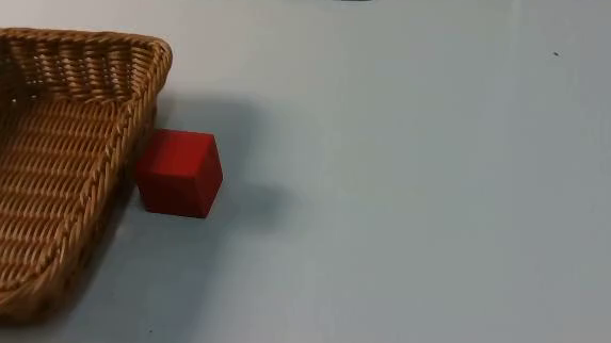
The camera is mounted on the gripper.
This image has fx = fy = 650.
<question>closer to camera: the cube seen at (179, 173) or the basket seen at (63, 149)?</question>
<answer>the cube</answer>
<question>How wide does the cube seen at (179, 173) measure?</question>
<answer>2.8 inches</answer>
